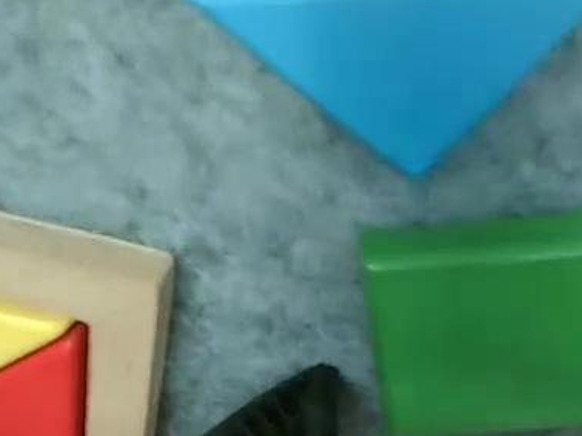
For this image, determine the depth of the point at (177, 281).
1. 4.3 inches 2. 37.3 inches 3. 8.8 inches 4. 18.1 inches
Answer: 1
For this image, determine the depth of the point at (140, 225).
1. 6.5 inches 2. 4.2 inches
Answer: 2
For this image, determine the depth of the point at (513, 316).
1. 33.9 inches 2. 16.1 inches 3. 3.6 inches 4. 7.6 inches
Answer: 3
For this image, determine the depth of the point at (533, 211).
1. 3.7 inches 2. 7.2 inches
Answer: 1
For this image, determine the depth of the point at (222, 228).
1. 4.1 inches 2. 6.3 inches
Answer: 1
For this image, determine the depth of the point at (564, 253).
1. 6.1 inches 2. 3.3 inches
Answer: 2
